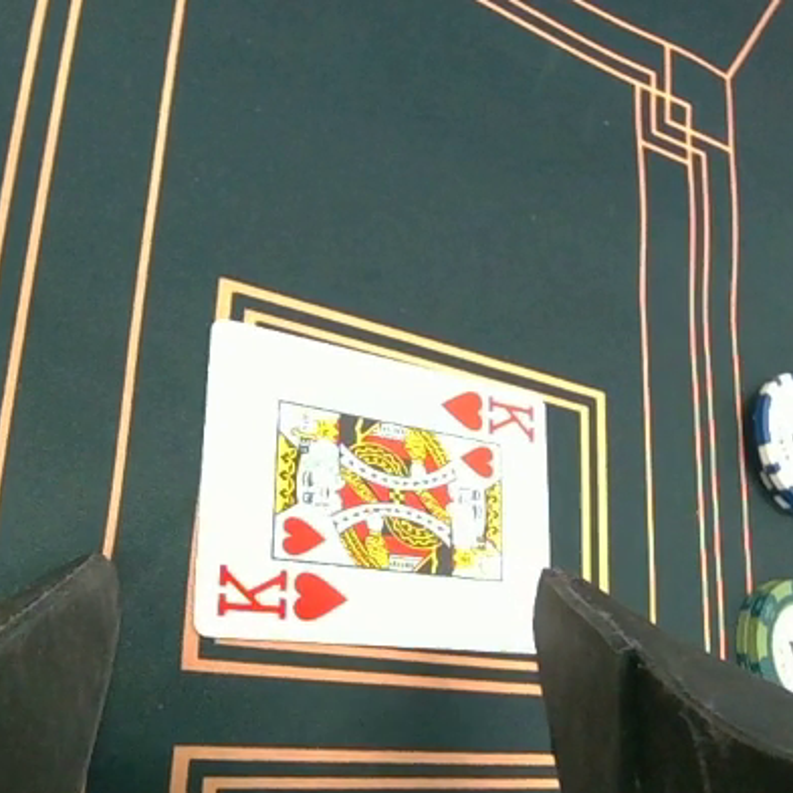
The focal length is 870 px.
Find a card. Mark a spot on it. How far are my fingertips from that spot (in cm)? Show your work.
Where the fingertips would meet: at (321, 584), depth: about 14.9 cm
Card: at (374, 479), depth: about 18.5 cm
Ahead = object depth - fingertip depth = 18.5 - 14.9 = 3.6 cm
Right of the fingertips: about 1.0 cm
Down from the fingertips: about -1.8 cm
Straight-line distance = sqrt(ahead^2 + right^2 + down^2) = sqrt(3.6^2 + 1.0^2 + (-1.8)^2) = 4.1 cm
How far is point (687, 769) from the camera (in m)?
0.079
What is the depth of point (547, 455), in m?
0.213
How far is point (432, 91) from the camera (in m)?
0.217
